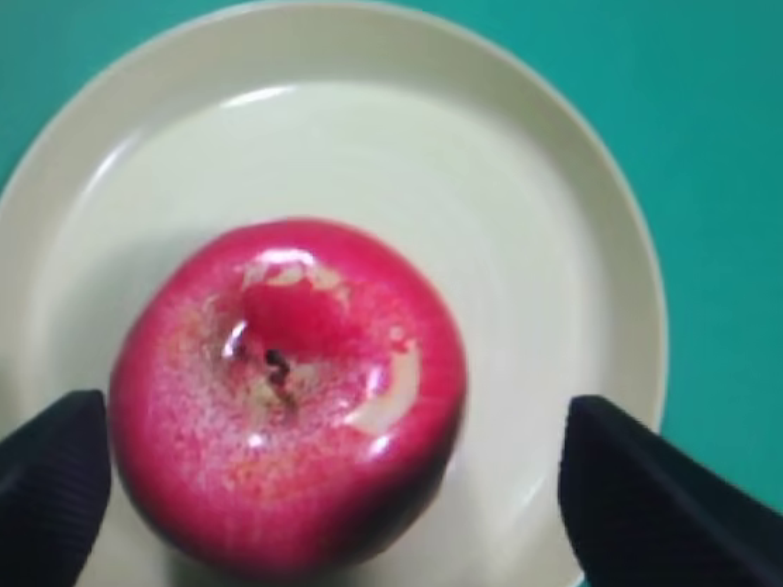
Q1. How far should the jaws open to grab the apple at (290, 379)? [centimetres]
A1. Probably around 6.6 cm.

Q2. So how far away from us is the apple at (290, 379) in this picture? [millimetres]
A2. Roughly 132 mm.

